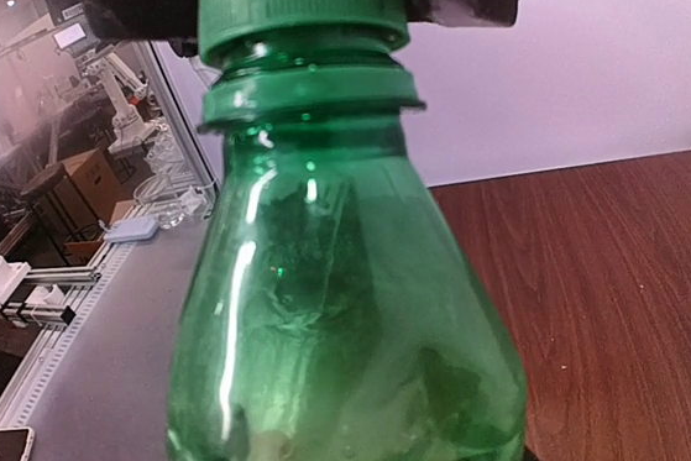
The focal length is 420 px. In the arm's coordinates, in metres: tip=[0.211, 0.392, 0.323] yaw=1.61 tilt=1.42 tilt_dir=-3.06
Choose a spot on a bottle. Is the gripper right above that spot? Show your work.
Bottle: pixel (340, 328)
Spot straight below the gripper: below the image
Gap right in the image ≈ 0.012 m
Gap up in the image ≈ -0.017 m, ignoring height (the point only appears above the landing spot because of the viewpoint)
Image right, in the arm's axes = (cos(yaw), sin(yaw)) = (cos(1.61), sin(1.61)) = (-0.039, 0.999)
Image up, in the arm's axes = (-sin(yaw), cos(yaw)) = (-0.999, -0.039)
Move = gap right · image right + gap up · image up = 0.012 · (-0.039, 0.999) + (-0.017) · (-0.999, -0.039) = (0.017, 0.013) m
Goal = tip + move = (0.211, 0.392) + (0.017, 0.013) = (0.228, 0.405) m
Length of the move = √(0.017² + 0.013²) = 0.021 m
Lined up (within 0.02 m)? 0.021 ≥ 0.02, so no
